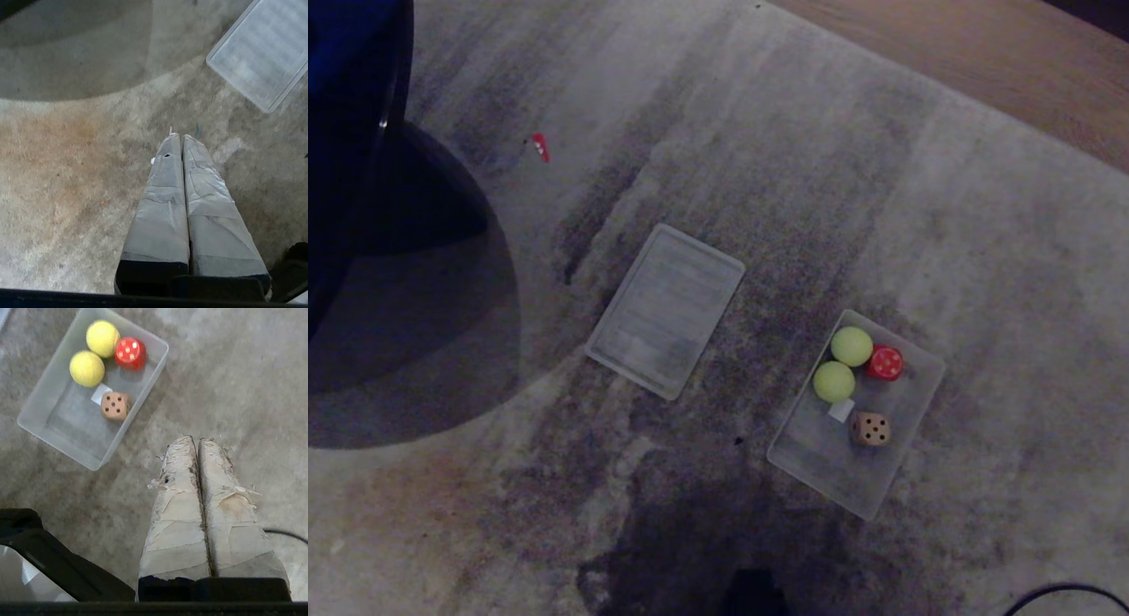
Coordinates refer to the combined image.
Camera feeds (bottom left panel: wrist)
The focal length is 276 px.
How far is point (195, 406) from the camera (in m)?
0.565
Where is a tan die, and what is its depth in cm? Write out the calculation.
Position in the image: (115, 405)
Opposite edges: (100, 403), (129, 408)
Apparent span = √((129 − 100)² + (408 − 403)²) = 29 px
Physical span ≈ 5.7 cm
Depth = focal length × physical span ÷ apparent span = 276 × 5.7 ÷ 29 = 54.2 cm
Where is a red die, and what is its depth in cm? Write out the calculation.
Position in the image: (130, 352)
Opposite edges: (115, 349), (146, 358)
Apparent span = √((146 − 115)² + (358 − 349)²) = 32 px
Physical span ≈ 6.0 cm
Depth = focal length × physical span ÷ apparent span = 276 × 6.0 ÷ 32 = 51.8 cm
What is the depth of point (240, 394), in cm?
56.1
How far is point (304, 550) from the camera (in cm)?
56.3
